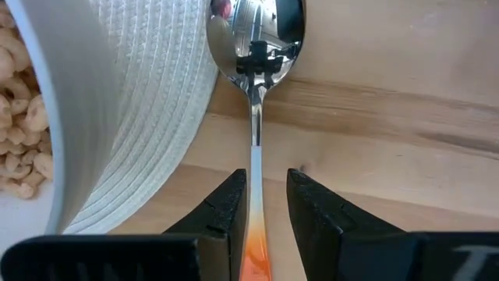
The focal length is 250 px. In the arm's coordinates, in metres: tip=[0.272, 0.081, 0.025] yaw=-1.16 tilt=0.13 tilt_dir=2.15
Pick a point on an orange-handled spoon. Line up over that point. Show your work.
Orange-handled spoon: at (255, 117)
Where the gripper would land: (280, 159)
Error right in the image ~ -0.012 m
Error up in the image ~ 0.025 m
Image right, in the arm's axes = (cos(yaw), sin(yaw)) = (cos(-1.16), sin(-1.16)) = (0.399, -0.917)
Image up, in the arm's axes = (-sin(yaw), cos(yaw)) = (0.917, 0.399)
Move = error right * image right + error up * image up = -0.012 * (0.399, -0.917) + 0.025 * (0.917, 0.399) = (0.018, 0.021) m
Goal = tip + move = (0.272, 0.081) + (0.018, 0.021) = (0.290, 0.102) m
Length of the move = sqrt(0.018**2 + 0.021**2) = 0.028 m
Already lined up (within 0.02 m)? 0.028 >= 0.02, so no
